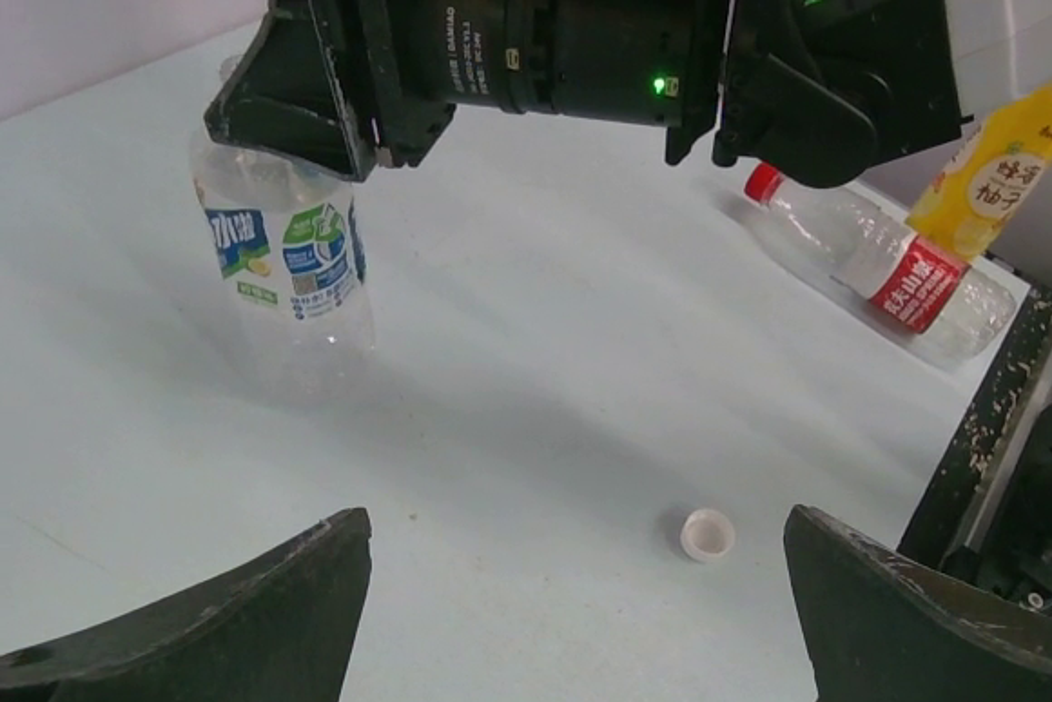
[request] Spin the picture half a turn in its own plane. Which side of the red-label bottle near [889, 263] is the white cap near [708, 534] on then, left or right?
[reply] right
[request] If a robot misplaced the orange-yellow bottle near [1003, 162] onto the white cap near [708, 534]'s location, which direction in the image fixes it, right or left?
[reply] right
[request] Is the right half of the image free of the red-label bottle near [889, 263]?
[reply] no
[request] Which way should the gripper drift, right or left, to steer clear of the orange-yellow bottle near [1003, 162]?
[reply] left
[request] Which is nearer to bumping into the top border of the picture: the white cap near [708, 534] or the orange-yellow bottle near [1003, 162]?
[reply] the orange-yellow bottle
